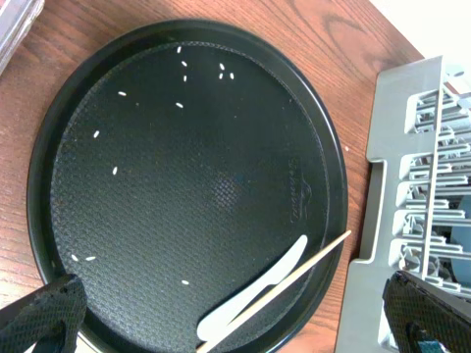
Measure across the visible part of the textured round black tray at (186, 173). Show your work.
True size ≈ 34.0 cm
Opposite edges: (45, 281), (302, 76)
Size in pixels = √((302 − 45)² + (281 − 76)²) = 329 px
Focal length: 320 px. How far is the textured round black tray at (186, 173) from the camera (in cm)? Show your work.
Depth = focal length × true size ÷ size in pixels = 320 × 34.0 ÷ 329 = 33.1 cm
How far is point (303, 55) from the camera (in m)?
0.431
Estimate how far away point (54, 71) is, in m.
0.263
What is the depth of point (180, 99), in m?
0.321
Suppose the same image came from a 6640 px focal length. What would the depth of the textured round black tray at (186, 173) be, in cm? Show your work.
Depth = focal length × true size ÷ size in pixels = 6640 × 34.0 ÷ 329 = 686.2 cm
